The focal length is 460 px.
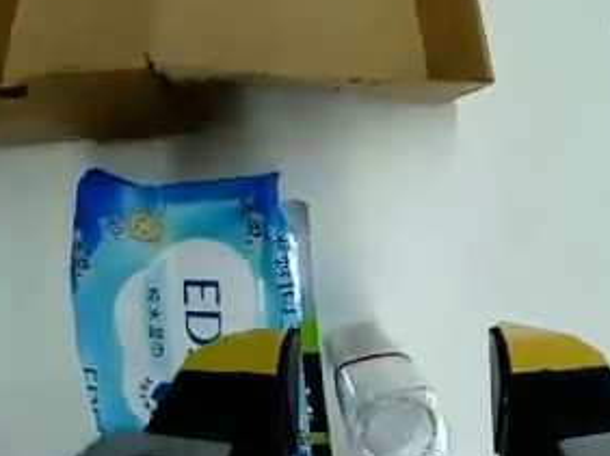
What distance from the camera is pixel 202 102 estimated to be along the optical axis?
25.0cm

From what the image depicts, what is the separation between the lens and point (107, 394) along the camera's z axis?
20.8 cm

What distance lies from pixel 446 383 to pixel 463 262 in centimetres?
7.0

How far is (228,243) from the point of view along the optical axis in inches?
8.17

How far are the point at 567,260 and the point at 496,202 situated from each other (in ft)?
0.192

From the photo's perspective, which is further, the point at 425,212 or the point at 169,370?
the point at 425,212

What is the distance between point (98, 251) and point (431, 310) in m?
0.174

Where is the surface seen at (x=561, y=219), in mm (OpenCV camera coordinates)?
(149, 0, 239)

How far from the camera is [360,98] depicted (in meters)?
0.247

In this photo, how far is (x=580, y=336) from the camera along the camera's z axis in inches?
9.22

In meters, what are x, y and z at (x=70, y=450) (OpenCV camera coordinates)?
(-0.154, 0.149, 0.240)

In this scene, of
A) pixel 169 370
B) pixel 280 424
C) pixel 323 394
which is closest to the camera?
pixel 280 424

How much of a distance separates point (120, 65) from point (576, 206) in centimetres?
25.3

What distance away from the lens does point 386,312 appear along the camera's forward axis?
24.0cm

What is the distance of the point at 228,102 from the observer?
25.0 cm

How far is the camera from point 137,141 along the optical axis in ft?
0.820

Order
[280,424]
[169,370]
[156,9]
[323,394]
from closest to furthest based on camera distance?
[280,424] < [156,9] < [169,370] < [323,394]

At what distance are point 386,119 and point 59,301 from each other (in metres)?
0.223

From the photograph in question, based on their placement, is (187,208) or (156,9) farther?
(187,208)

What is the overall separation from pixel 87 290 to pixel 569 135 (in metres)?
0.288

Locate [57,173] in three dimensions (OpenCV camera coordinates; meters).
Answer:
(-0.154, -0.024, 0.251)

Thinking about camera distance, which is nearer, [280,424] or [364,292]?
[280,424]

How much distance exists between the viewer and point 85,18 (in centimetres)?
25.4
